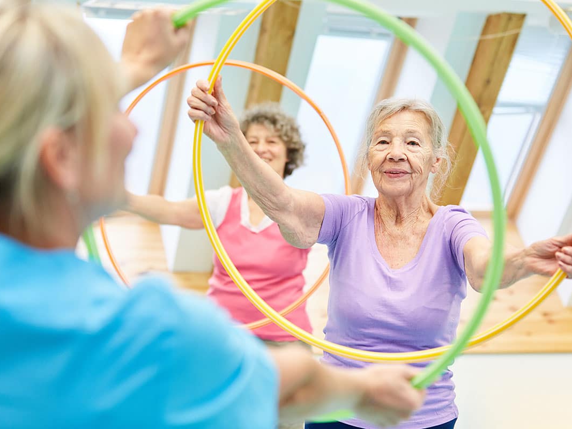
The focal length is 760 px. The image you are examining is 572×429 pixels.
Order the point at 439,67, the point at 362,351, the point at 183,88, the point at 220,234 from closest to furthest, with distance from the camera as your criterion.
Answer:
the point at 439,67 < the point at 362,351 < the point at 220,234 < the point at 183,88

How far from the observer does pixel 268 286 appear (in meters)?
3.17

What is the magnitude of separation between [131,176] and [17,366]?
4.53 metres

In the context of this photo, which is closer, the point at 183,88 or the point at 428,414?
the point at 428,414

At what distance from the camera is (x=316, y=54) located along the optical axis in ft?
16.2

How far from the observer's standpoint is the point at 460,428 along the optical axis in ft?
12.6

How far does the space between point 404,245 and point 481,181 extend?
12.5ft

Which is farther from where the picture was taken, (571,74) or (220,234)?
(571,74)

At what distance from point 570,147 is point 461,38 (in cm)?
138

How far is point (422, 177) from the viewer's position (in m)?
2.29

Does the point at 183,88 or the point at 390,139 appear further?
the point at 183,88

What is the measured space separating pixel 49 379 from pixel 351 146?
4633 millimetres

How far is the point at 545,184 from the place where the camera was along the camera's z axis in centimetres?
543

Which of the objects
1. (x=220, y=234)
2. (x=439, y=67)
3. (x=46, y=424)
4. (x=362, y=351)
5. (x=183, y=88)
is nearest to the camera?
(x=46, y=424)

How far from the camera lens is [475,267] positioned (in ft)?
6.59

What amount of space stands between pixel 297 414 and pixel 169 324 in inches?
14.0

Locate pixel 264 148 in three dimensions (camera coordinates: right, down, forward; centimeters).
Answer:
(-10, -30, 340)

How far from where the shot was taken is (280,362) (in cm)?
107

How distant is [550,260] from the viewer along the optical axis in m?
1.99

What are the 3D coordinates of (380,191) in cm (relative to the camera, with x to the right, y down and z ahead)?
(29, -7, 227)

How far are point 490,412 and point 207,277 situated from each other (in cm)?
200

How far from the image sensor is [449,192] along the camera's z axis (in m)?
4.99

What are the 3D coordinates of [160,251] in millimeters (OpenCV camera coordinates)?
(-853, 253, 5152)
